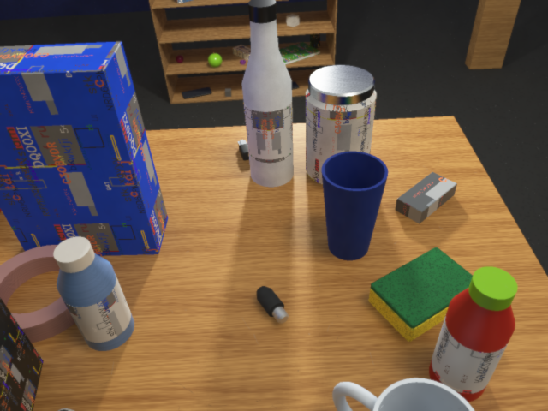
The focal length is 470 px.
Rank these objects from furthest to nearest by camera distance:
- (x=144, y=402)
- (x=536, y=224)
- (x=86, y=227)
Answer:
1. (x=536, y=224)
2. (x=86, y=227)
3. (x=144, y=402)

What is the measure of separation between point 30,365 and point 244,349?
0.631 feet

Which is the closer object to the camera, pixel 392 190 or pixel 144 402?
pixel 144 402

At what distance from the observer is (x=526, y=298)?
0.482 meters

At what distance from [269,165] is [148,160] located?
0.161 m

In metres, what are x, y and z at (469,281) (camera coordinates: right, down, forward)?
(0.193, 0.075, 0.466)

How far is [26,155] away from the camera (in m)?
0.460

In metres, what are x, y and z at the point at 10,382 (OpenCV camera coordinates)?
(-0.214, 0.144, 0.384)

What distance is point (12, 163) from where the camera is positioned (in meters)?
0.467

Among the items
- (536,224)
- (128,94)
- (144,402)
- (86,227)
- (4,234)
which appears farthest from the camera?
(536,224)

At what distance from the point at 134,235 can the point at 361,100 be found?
0.992ft

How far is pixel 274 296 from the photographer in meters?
0.476

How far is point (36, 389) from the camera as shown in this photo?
1.405ft

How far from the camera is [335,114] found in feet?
1.809

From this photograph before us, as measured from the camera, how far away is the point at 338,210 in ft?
1.571

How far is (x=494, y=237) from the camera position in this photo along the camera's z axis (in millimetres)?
548

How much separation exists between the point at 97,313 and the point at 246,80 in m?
0.305

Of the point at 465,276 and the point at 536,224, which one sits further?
the point at 536,224

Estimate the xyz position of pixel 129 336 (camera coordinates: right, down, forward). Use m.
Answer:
(-0.143, 0.129, 0.468)

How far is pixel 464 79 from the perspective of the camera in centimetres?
245.2

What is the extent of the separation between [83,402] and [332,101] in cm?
39.9

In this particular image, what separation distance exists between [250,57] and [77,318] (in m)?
0.332
